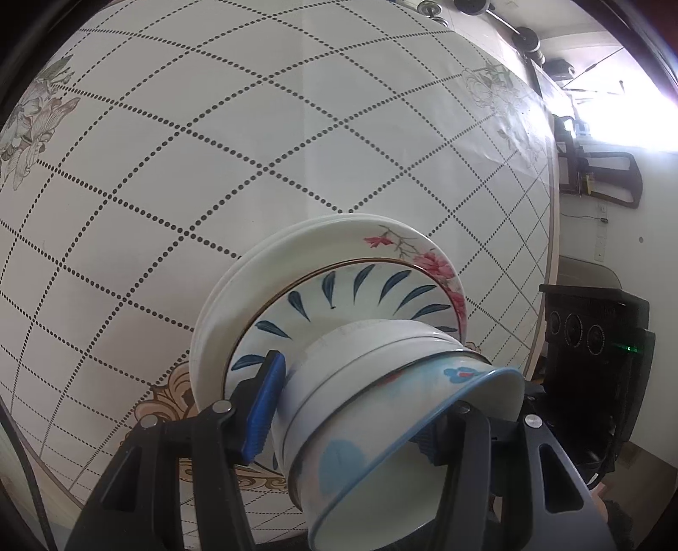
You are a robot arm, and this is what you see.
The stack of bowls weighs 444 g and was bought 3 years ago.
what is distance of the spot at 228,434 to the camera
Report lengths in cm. 7.1
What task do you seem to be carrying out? stacking dishes
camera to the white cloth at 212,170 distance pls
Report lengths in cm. 12.8
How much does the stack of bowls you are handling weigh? 444 g
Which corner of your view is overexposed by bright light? the top right
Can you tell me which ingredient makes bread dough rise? yeast
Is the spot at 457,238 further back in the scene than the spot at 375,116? yes
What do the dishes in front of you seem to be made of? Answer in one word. ceramic
